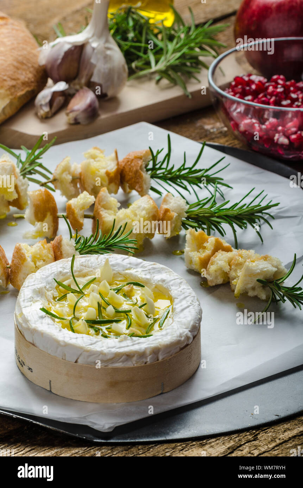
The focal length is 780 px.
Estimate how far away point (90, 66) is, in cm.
71.5
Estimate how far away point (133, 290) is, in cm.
49.5
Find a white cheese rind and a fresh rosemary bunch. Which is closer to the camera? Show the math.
White cheese rind: pixel (110, 346), depth ~ 45.6 cm
Fresh rosemary bunch: pixel (164, 45), depth ~ 76.8 cm
Depths: 45.6 < 76.8
Closer to the camera: white cheese rind
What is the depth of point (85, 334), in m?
0.463
